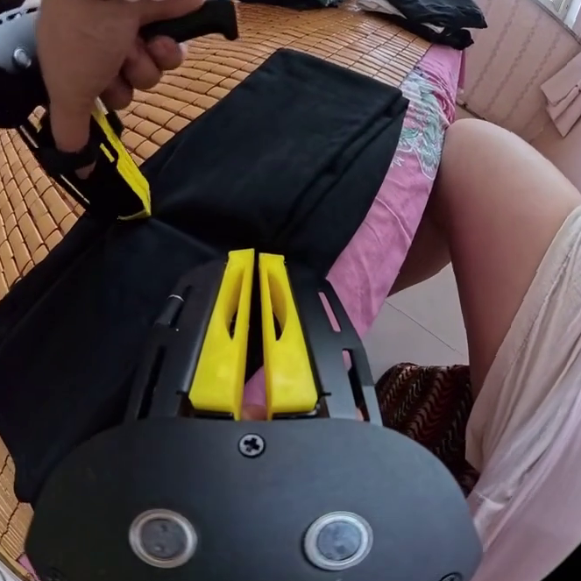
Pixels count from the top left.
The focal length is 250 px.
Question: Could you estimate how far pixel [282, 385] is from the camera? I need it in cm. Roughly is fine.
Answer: Depth: 7 cm.

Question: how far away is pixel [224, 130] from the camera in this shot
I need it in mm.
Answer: I'd estimate 199 mm.

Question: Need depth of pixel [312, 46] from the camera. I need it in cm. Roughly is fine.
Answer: Somewhere near 27 cm.

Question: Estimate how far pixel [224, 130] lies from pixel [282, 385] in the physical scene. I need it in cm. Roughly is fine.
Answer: Approximately 23 cm.

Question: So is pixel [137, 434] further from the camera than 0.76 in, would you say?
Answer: Yes.

